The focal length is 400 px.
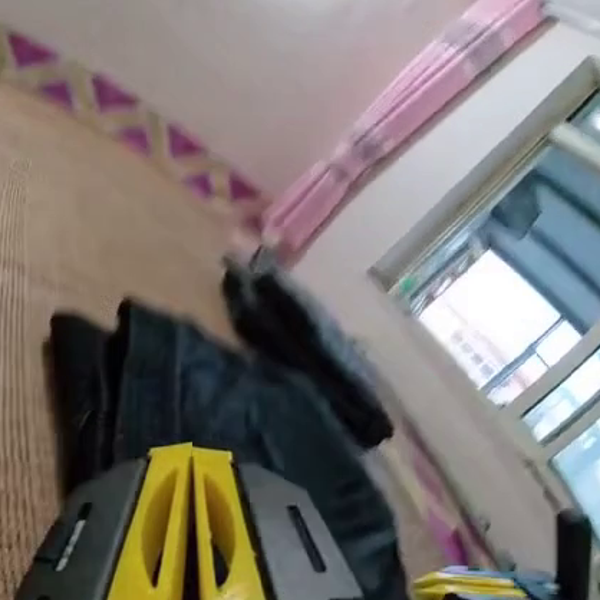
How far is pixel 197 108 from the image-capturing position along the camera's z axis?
1.945 m

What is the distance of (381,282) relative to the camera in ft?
6.493

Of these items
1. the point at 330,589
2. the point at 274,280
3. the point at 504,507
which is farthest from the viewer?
the point at 504,507

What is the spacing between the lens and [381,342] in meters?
1.798

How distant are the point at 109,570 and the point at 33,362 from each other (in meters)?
0.252

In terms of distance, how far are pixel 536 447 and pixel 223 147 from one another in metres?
1.979

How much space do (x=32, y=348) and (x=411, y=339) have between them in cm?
163.2

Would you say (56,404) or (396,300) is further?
(396,300)

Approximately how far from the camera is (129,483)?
0.088 meters

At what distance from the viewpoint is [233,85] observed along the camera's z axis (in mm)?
1945

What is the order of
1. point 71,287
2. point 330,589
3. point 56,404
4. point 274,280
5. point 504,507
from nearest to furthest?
point 330,589, point 56,404, point 71,287, point 274,280, point 504,507

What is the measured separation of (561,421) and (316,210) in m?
1.534

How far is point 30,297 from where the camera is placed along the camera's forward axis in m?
0.315

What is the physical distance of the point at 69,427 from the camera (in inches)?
8.70

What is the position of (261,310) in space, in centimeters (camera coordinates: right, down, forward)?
(-6.3, 1.7, 68.5)

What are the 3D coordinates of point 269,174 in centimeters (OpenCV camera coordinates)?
(-14.9, -71.4, 232.4)

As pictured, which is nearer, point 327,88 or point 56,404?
point 56,404

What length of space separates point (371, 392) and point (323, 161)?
5.773 feet

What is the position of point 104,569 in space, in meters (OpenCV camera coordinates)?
(-0.037, 0.051, 0.060)

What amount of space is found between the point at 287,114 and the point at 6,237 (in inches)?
79.38

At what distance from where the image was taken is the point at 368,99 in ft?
7.366

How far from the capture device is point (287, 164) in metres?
2.326

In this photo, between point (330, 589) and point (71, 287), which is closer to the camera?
point (330, 589)
